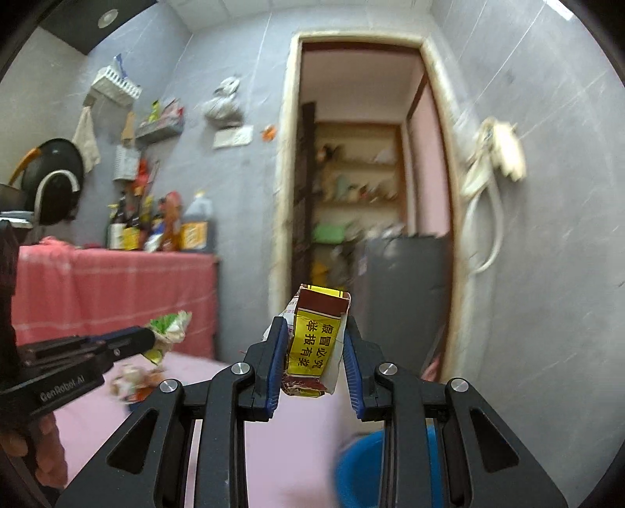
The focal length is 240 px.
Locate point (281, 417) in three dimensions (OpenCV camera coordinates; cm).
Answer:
(-4.1, 22.9, 29.5)

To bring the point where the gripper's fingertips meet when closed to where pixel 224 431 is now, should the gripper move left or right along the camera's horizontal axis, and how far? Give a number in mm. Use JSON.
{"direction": "left", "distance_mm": 25}

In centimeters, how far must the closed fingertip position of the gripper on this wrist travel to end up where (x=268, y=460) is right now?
21.0

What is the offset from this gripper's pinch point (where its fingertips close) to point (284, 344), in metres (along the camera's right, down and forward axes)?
(-0.013, 0.002, -0.024)

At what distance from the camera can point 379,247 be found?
115.9 centimetres

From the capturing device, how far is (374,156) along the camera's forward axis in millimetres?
2092

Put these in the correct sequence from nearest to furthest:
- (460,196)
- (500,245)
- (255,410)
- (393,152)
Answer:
(255,410), (500,245), (460,196), (393,152)

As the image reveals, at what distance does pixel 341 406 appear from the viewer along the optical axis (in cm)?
36.8

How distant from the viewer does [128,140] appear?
751 mm

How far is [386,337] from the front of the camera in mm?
1156

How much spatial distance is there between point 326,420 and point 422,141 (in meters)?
1.913

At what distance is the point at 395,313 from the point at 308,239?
804mm

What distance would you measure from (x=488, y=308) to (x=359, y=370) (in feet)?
3.104

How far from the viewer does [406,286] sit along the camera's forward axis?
1151 mm

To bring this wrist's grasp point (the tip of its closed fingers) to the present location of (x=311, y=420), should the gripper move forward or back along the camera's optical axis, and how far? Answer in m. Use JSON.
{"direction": "forward", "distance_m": 0.164}

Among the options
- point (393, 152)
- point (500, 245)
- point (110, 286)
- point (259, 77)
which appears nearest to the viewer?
point (110, 286)

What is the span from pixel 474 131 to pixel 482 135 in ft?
0.448

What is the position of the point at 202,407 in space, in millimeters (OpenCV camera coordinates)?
(-38, 51, 66)

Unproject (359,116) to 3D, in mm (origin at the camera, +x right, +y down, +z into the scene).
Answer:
(476, -1397, 2001)

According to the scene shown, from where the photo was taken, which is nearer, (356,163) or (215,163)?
(215,163)

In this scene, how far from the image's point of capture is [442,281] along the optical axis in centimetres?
113.6

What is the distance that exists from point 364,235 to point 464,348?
4.458ft

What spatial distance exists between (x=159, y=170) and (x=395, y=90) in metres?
2.046

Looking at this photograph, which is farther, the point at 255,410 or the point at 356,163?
the point at 356,163

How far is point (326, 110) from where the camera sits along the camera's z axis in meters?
2.033

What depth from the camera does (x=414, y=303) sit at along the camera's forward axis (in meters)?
1.145
